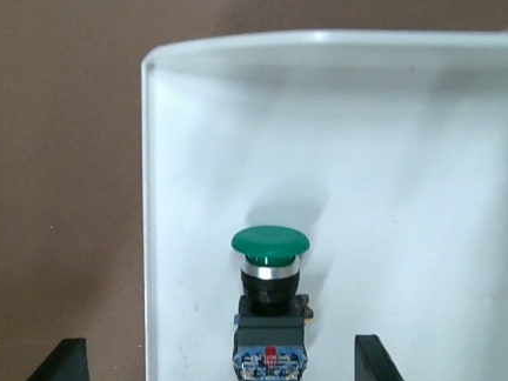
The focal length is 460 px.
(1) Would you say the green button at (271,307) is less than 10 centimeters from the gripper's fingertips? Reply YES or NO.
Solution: YES
